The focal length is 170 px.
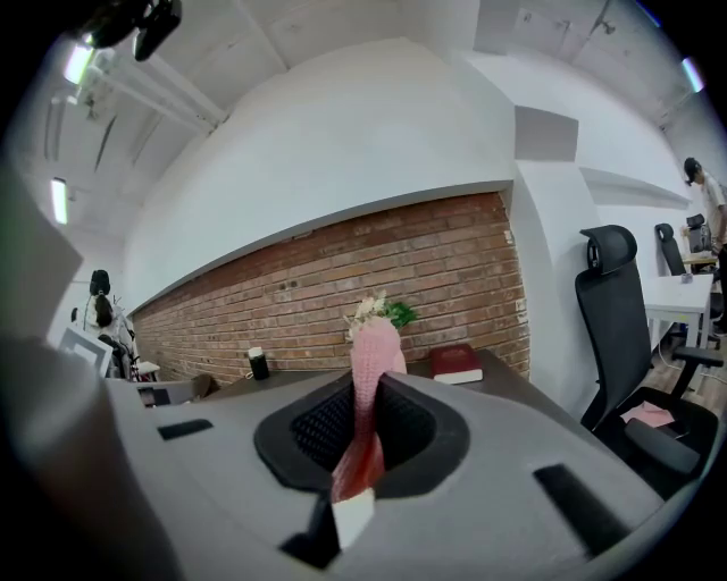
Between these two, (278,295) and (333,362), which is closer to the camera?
(333,362)

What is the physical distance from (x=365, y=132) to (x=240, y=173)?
2.456 feet

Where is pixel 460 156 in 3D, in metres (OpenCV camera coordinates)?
(0.383, -0.523, 0.540)

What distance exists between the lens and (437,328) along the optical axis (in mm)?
681

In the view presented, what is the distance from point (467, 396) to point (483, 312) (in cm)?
74.1

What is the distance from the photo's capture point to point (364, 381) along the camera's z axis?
0.295 ft

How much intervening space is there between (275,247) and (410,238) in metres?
0.696

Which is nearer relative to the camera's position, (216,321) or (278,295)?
(278,295)

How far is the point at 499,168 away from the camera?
50.8 centimetres

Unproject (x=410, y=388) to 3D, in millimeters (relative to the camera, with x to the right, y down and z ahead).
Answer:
(22, 52, 76)

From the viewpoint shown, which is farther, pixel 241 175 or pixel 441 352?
pixel 241 175

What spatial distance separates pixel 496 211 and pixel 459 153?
12.27 inches

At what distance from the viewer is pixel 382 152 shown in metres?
0.601

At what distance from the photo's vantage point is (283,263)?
2.743ft

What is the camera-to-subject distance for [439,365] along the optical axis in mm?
519

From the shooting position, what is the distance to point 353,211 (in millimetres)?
663

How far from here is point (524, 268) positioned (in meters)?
0.589

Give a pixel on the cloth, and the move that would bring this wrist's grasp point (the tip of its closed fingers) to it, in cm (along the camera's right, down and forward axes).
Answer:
(373, 351), offset (1.1, -1.5, -1.2)
